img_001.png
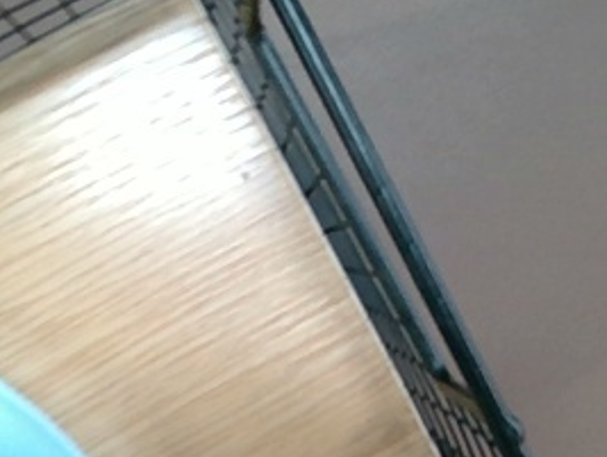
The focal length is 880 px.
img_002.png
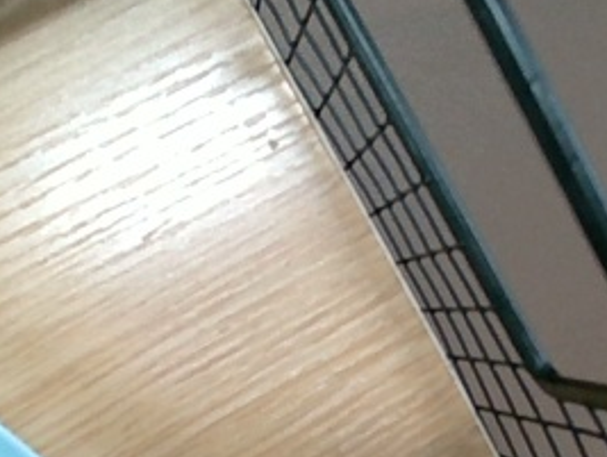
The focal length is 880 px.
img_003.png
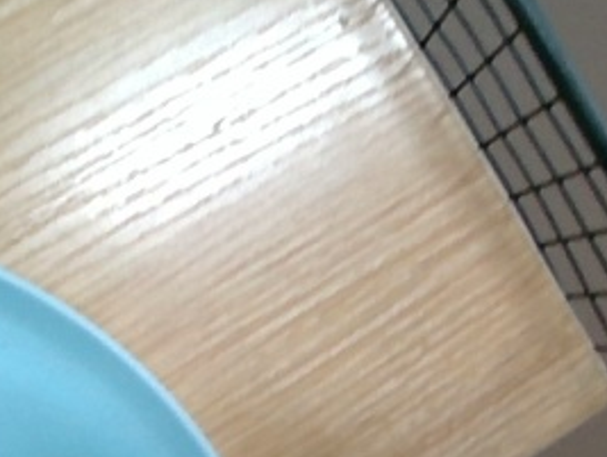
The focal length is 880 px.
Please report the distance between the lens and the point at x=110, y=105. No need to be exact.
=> 18 cm
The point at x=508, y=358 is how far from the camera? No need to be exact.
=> 18 cm
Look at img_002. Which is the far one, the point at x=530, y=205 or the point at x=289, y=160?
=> the point at x=530, y=205
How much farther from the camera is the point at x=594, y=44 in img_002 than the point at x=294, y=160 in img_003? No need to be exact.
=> 20 cm
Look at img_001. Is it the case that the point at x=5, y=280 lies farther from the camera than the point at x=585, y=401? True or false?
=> false
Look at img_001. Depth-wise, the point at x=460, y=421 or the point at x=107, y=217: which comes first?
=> the point at x=460, y=421
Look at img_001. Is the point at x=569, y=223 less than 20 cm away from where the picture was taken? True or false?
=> false
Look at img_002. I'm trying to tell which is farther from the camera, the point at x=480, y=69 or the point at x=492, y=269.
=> the point at x=480, y=69
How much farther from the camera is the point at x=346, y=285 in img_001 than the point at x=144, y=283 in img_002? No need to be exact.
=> 5 cm
